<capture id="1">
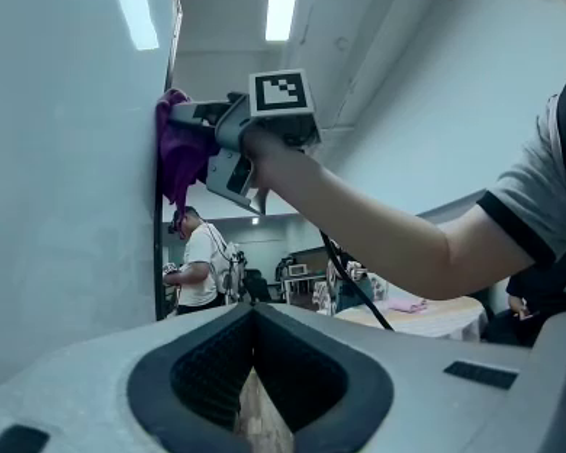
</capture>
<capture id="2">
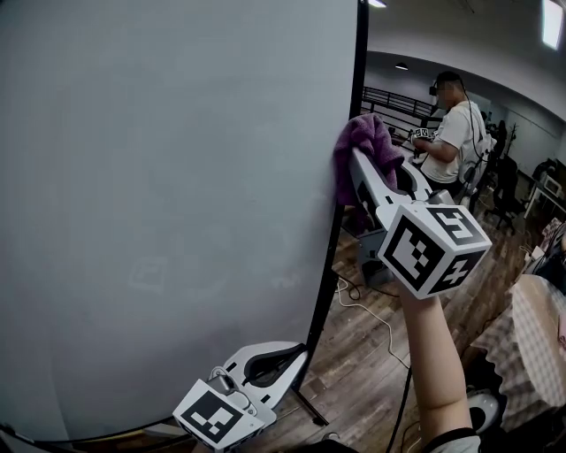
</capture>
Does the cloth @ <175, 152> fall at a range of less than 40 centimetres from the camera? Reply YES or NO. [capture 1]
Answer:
YES
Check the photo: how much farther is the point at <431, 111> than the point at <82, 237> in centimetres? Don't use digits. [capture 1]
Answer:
One hundred seventy centimetres
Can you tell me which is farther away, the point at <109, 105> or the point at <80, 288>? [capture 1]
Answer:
The point at <109, 105>
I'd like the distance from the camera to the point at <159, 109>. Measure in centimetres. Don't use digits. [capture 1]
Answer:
Twenty-three centimetres
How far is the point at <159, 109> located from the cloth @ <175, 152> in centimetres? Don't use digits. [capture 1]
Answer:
Seven centimetres
